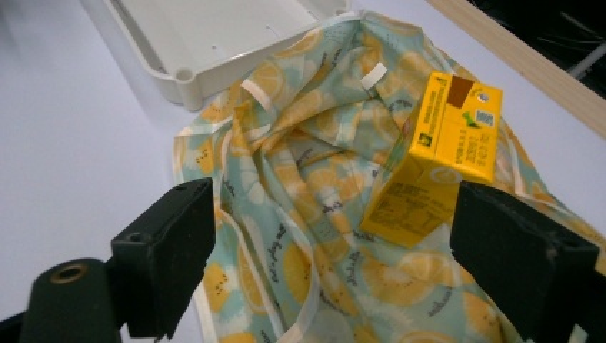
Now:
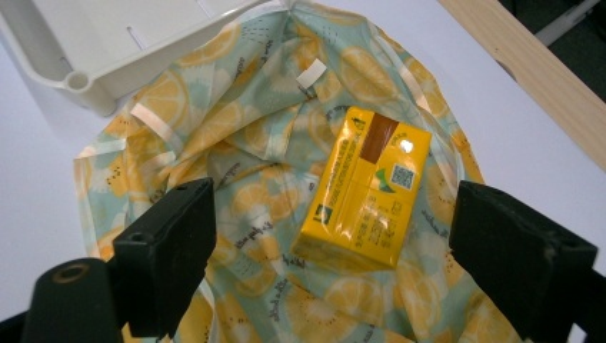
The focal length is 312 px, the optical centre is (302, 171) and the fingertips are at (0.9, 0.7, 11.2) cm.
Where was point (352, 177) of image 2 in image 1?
[444, 116]
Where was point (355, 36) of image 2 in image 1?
[411, 44]
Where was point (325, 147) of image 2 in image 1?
[386, 137]
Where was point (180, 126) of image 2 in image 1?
[277, 101]
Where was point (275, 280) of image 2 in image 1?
[348, 251]
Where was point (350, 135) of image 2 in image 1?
[436, 88]
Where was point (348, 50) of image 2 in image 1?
[407, 53]
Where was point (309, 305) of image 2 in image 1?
[385, 270]
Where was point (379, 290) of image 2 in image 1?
[448, 263]
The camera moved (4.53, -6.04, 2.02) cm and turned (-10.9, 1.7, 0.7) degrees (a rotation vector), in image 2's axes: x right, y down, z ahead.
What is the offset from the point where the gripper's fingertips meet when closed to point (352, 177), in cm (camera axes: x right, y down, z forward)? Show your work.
In image 1: (444, 116)
Lens distortion: small
Without the rotation = (444, 116) rotated by (10.9, -1.7, -0.7) degrees = (439, 51)
Shift in y = 51 - 177 = -126 px
Pixels from centre = 51 - 171 = -120 px
Depth = (focal length * move down - pixels from centre * move ahead) / shift = (312 * (-6.04) - (-120) * 2.02) / (-126) = (-1884.48 - (-242.4)) / (-126) = -1642.08 / (-126) = 13.0 cm
Right of the camera = (x - centre x) * depth / focal length = (352 - 302) * 13.0 / 312 = 2.1 cm
Down from the camera = (y - centre y) * depth / focal length = (177 - 171) * 13.0 / 312 = 0.2 cm
Offset = (right, down, depth) - fingertips = (2.1, 0.2, 13.0) - (0.9, 0.7, 11.2) = (1.2, -0.5, 1.8) cm
Between the fingers? no
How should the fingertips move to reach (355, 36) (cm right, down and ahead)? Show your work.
In image 1: (411, 44)
Lens distortion: small
Without the rotation = (411, 44) rotated by (10.9, -1.7, -0.7) degrees = (409, -32)
Shift in y = -32 - 36 = -68 px
Pixels from centre = -32 - 171 = -203 px
Depth = (focal length * move down - pixels from centre * move ahead) / shift = (312 * (-6.04) - (-203) * 2.02) / (-68) = (-1884.48 - (-410.06)) / (-68) = -1474.42 / (-68) = 21.7 cm
Right of the camera = (x - centre x) * depth / focal length = (355 - 302) * 21.7 / 312 = 3.7 cm
Down from the camera = (y - centre y) * depth / focal length = (36 - 171) * 21.7 / 312 = -9.4 cm
Offset = (right, down, depth) - fingertips = (3.7, -9.4, 21.7) - (0.9, 0.7, 11.2) = (2.8, -10.1, 10.5) cm
Between the fingers? no
